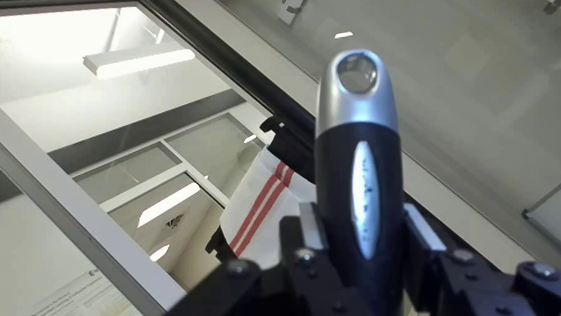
Operator: Is pixel (246, 38) less than 200 centimetres away from where the picture was taken?
Robot: Yes
Operator: Now determine: the spoon at (360, 168) or pixel (493, 120), which is farther from the camera?
Robot: pixel (493, 120)
Operator: Depth to pixel (410, 232), please. Report lengths in centimetres.
Robot: 14.8
